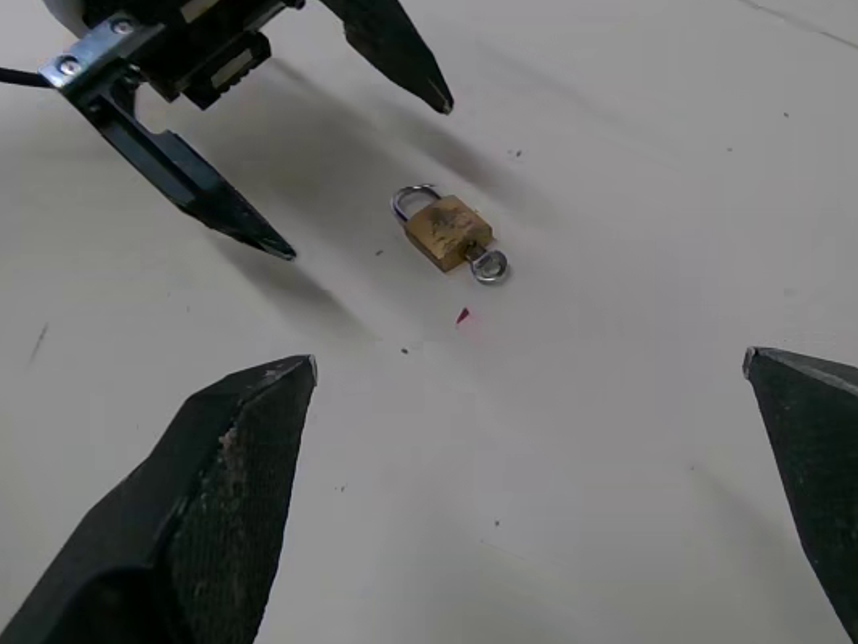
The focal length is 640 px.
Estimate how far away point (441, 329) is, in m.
0.216
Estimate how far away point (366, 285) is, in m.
0.230
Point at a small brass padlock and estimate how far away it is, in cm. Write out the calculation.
Position in the image: (448, 231)
Edges: (428, 258), (474, 212)
Apparent size = √((474 − 428)² + (258 − 212)²) = 65 px
True size ≈ 2.4 cm
Distance from the camera = focal length × true size ÷ apparent size = 640 × 2.4 ÷ 65 = 23.6 cm
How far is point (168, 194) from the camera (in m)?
0.191
